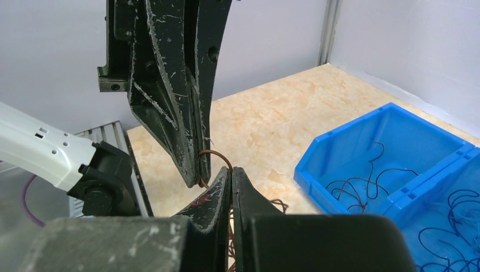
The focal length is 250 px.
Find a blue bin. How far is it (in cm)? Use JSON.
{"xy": [390, 133], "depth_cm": 49.8}
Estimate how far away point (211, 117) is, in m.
0.664
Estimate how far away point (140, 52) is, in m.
0.154
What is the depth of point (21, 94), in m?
0.527
